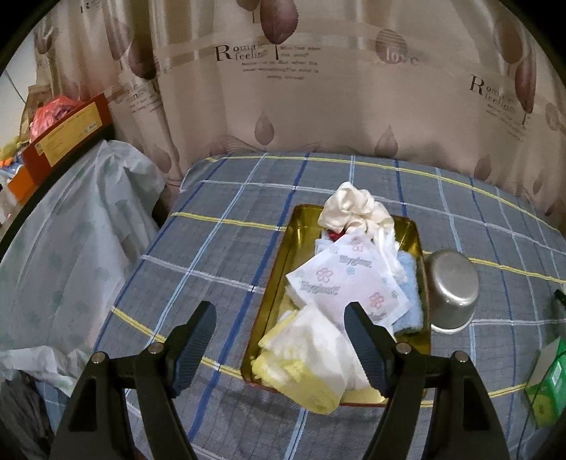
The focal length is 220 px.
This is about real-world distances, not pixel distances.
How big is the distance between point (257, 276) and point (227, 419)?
0.186 m

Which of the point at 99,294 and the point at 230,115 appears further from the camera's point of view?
the point at 99,294

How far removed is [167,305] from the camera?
0.268m

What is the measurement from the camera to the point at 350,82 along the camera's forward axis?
0.316 m

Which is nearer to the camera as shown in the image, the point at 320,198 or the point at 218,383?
the point at 218,383

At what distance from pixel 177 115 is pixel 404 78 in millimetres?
493

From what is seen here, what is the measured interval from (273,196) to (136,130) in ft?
1.827

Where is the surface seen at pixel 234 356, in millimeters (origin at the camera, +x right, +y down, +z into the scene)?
(-51, 128, 219)

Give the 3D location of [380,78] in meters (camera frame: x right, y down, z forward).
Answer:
(0.194, -0.317, 0.290)

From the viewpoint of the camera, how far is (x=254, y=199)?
0.396 metres

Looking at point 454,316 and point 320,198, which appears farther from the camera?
point 320,198

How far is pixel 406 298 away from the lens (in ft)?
0.606

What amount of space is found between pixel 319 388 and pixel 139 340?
0.811ft

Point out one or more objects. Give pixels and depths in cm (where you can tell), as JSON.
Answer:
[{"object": "gold tray", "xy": [283, 272]}, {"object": "light blue cloth", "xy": [414, 302], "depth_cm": 19.5}, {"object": "cream scrunchie", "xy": [353, 209], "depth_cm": 24.5}, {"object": "leaf-printed curtain", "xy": [318, 99], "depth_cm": 36.8}, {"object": "steel bowl", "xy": [452, 289], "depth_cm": 19.5}, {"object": "flower-printed tissue pack", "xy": [347, 283], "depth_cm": 18.5}]

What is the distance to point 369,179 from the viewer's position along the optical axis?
1.323 ft

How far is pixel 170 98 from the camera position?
35.4cm

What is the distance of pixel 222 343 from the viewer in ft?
0.754

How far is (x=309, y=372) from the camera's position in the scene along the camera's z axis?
5.10 inches
